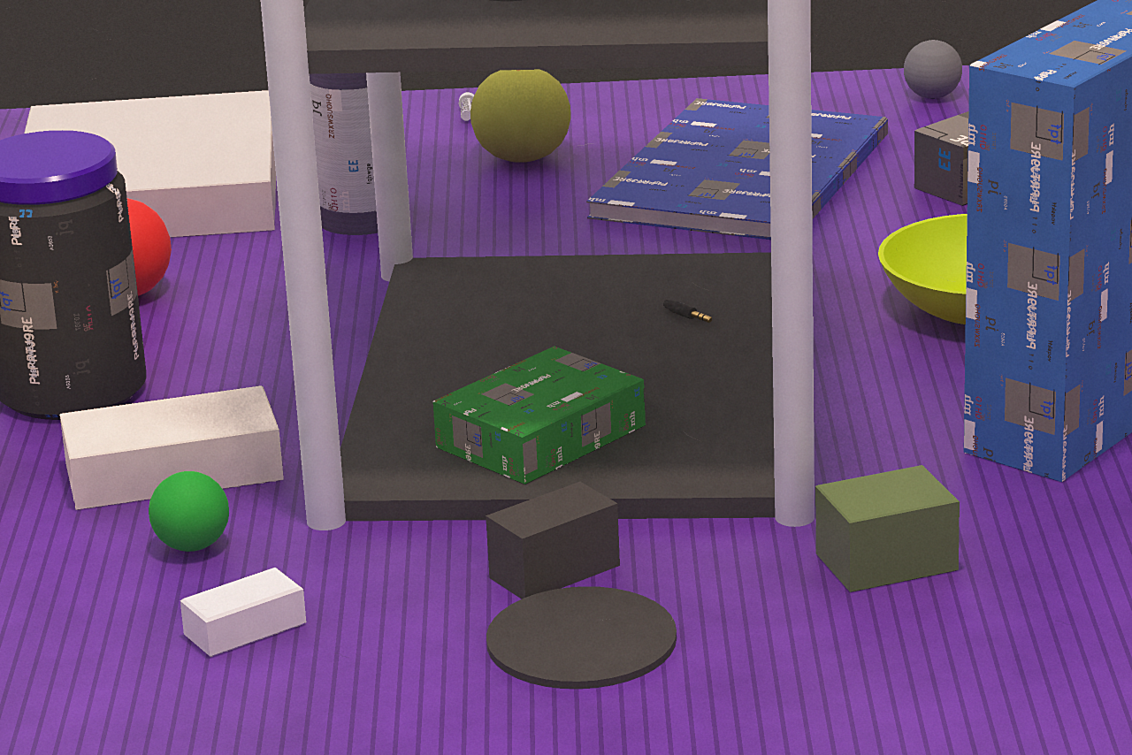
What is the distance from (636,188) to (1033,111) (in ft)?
1.543

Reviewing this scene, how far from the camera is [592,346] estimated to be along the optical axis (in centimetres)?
167.2

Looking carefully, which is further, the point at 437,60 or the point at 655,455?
the point at 655,455

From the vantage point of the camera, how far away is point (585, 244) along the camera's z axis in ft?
6.030

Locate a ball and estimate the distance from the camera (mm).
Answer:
[932,69], 2023 mm

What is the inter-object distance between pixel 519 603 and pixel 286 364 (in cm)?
32.4

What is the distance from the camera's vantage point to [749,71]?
409.1cm

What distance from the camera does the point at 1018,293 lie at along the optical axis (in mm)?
1498

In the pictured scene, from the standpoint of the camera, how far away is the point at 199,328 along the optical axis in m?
1.746

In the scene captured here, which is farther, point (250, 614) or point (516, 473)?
point (516, 473)

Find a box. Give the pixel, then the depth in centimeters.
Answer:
(539, 414), 153.0 centimeters

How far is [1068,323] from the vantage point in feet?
4.876

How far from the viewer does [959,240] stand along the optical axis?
1763 mm

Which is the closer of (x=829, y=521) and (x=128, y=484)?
(x=829, y=521)

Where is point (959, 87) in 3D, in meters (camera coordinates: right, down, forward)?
(0.271, -0.200, 2.068)

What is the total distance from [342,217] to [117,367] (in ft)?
0.878

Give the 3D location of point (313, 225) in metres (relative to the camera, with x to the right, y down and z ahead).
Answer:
(-0.121, -0.073, 1.443)

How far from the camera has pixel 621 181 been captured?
74.77 inches

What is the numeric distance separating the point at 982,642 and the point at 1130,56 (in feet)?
1.001
